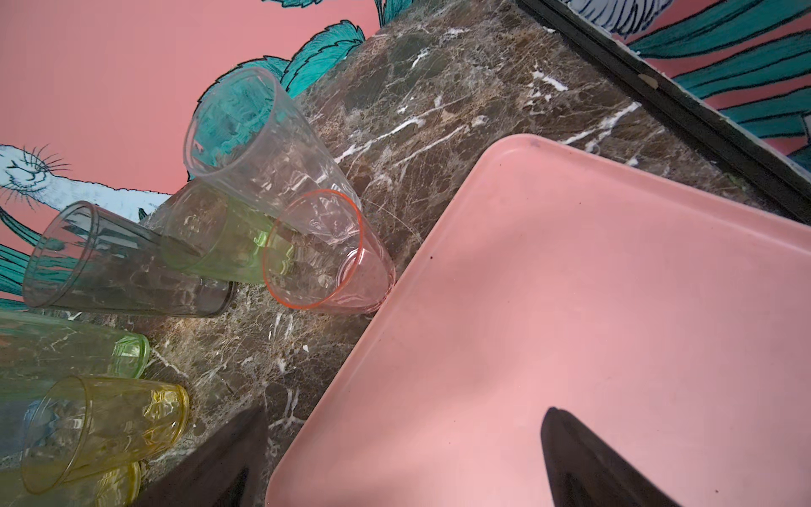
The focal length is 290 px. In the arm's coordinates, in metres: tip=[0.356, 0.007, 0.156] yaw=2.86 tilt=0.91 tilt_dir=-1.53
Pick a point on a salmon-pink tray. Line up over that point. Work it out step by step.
Salmon-pink tray: pixel (595, 291)
Going straight down, the gripper lands at: (470, 401)
Error right in the image ≈ 0.097 m
Error up in the image ≈ 0.070 m
Image right, in the arm's axes = (cos(yaw), sin(yaw)) = (cos(2.86), sin(2.86)) = (-0.961, 0.278)
Image up, in the arm's axes = (-sin(yaw), cos(yaw)) = (-0.278, -0.961)
Move = error right × image right + error up × image up = 0.097 × (-0.961, 0.278) + 0.070 × (-0.278, -0.961) = (-0.113, -0.040) m
New position = tip + move = (0.356, 0.007) + (-0.113, -0.040) = (0.243, -0.033) m
Distance to move = √((-0.113)² + (-0.040)²) = 0.120 m
Lined up before the move (within 0.02 m)? 0.120 ≥ 0.02, so no
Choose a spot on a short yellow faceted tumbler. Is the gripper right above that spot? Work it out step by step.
Short yellow faceted tumbler: pixel (102, 421)
Going straight down, the gripper lands at: (470, 401)
Error right in the image ≈ -0.290 m
Error up in the image ≈ -0.012 m
Image right, in the arm's axes = (cos(yaw), sin(yaw)) = (cos(2.86), sin(2.86)) = (-0.961, 0.278)
Image up, in the arm's axes = (-sin(yaw), cos(yaw)) = (-0.278, -0.961)
Move = error right × image right + error up × image up = -0.290 × (-0.961, 0.278) + (-0.012) × (-0.278, -0.961) = (0.282, -0.069) m
New position = tip + move = (0.356, 0.007) + (0.282, -0.069) = (0.638, -0.062) m
Distance to move = √(0.282² + (-0.069)²) = 0.290 m
Lined up (within 0.02 m)? 0.290 ≥ 0.02, so no
